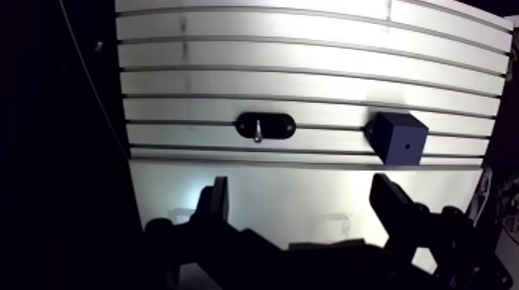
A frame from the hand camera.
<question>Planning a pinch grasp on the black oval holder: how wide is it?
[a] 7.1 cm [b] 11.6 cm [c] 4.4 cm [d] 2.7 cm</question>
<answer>[c] 4.4 cm</answer>
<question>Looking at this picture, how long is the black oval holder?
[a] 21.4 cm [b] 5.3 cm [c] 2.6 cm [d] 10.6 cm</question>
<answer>[d] 10.6 cm</answer>
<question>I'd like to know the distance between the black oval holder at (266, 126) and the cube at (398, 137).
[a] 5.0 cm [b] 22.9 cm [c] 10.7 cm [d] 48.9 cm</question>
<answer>[b] 22.9 cm</answer>
